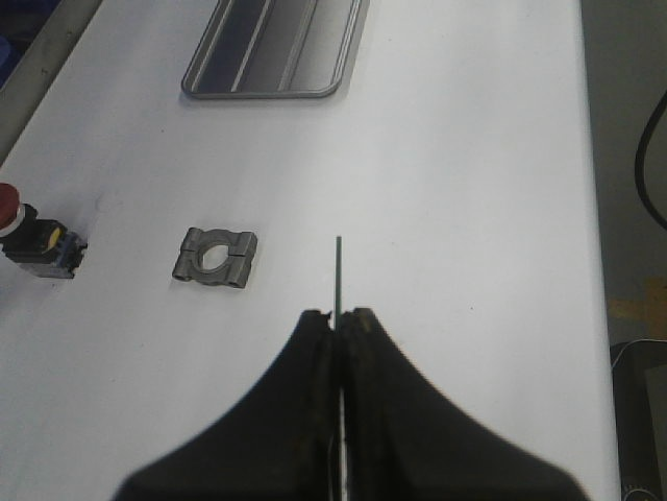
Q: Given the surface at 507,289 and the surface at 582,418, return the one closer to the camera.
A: surface at 582,418
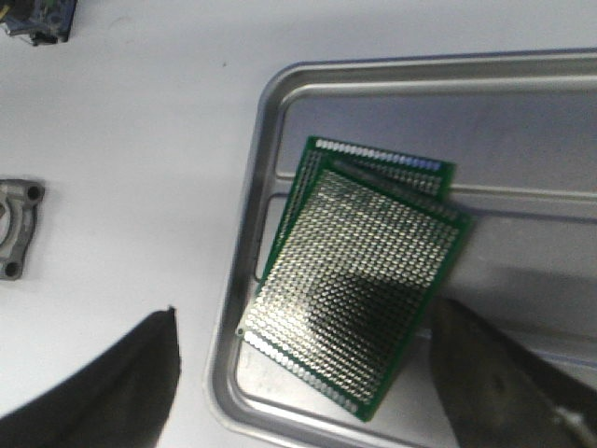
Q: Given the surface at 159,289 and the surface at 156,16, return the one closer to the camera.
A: surface at 159,289
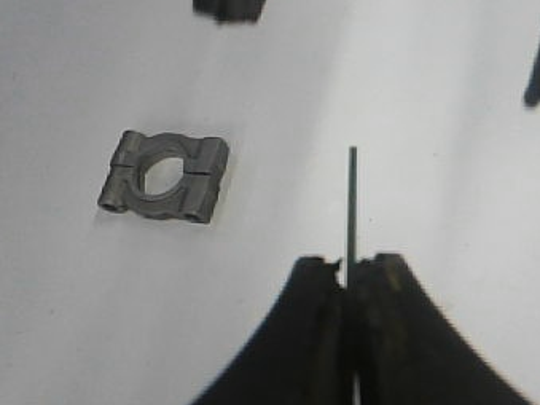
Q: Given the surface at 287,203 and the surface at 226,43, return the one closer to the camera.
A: surface at 287,203
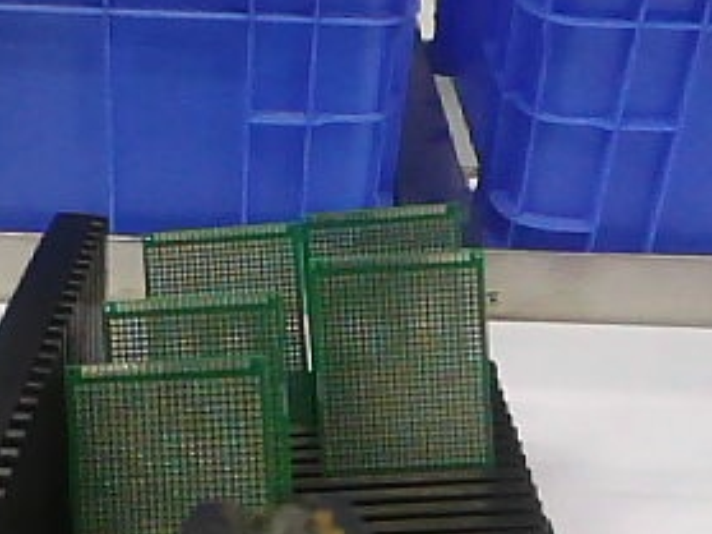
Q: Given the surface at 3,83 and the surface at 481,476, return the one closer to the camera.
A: surface at 481,476
